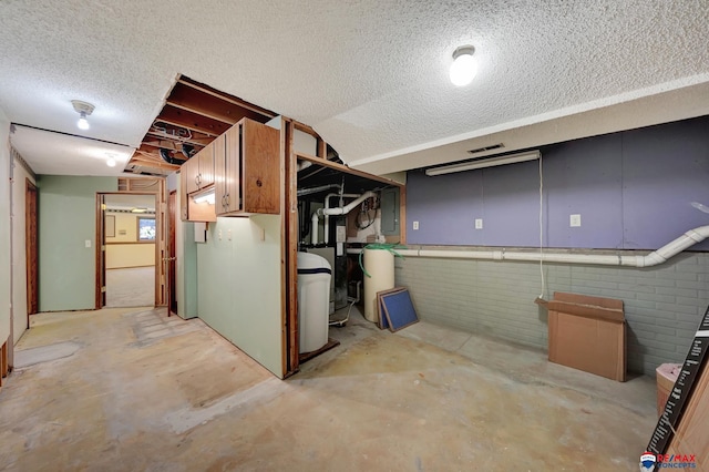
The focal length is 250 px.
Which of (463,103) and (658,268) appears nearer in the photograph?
(463,103)

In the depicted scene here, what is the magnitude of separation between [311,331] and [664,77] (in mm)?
3063

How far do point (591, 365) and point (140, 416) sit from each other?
3615 millimetres

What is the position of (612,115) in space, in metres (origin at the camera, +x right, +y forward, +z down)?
(1.71, 1.68, -0.80)

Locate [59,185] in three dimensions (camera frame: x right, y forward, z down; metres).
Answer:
(-4.71, 4.02, -0.80)

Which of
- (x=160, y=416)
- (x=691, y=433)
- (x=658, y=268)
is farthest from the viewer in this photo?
(x=658, y=268)

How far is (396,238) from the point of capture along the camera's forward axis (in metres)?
3.91

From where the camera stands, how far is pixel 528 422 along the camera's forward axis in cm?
166

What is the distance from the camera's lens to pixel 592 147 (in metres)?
2.44

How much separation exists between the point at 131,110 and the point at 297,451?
2.75 metres

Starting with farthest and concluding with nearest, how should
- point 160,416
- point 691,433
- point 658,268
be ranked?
point 658,268
point 160,416
point 691,433

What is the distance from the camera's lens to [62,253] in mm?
4035

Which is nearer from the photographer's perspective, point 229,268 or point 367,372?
point 367,372

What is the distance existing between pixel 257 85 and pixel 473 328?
132 inches

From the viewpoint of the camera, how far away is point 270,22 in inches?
45.7

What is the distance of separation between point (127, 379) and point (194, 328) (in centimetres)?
119

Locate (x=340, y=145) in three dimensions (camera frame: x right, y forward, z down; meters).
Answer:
(-0.14, 2.50, -0.90)

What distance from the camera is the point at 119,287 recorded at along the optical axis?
5.89 m

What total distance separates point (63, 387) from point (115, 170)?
10.2 feet

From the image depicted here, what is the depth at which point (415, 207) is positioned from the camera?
367 cm

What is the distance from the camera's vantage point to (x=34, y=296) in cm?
386

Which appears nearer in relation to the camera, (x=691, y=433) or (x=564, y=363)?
(x=691, y=433)

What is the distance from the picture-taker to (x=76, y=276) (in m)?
4.11
